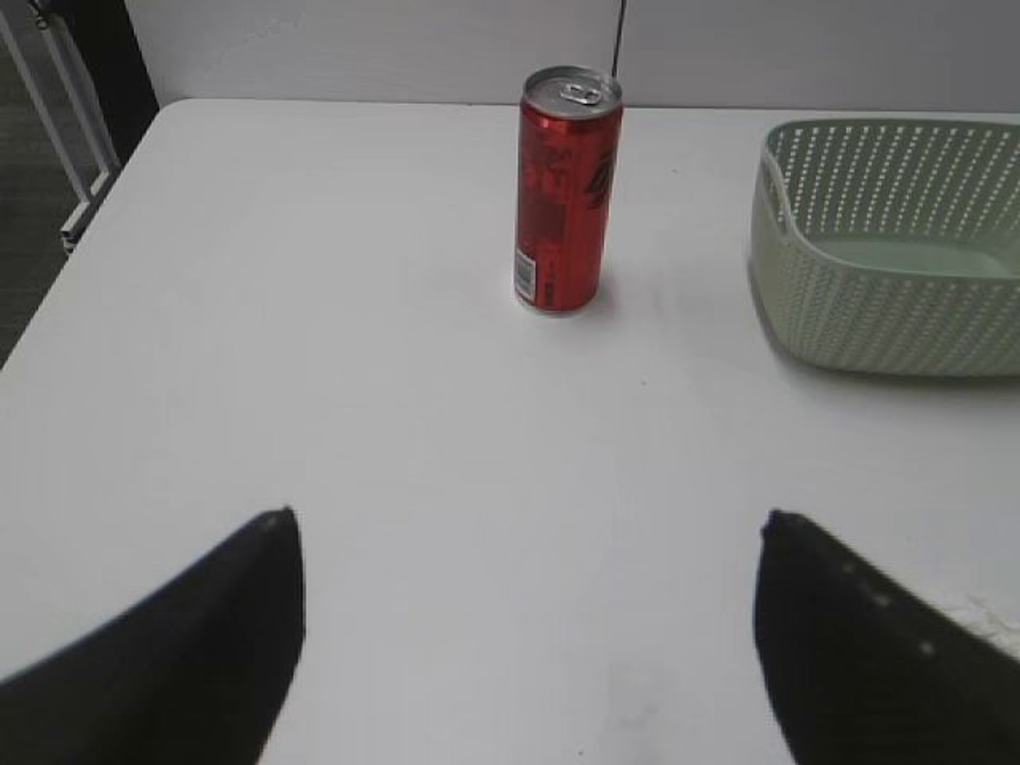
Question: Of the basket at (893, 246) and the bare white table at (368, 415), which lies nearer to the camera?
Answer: the bare white table

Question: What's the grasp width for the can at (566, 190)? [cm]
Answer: 5.3 cm

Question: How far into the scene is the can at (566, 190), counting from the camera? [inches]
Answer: 17.4 in

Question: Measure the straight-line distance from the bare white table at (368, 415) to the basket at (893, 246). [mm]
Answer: 382 mm

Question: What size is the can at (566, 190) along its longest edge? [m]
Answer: 0.149 m

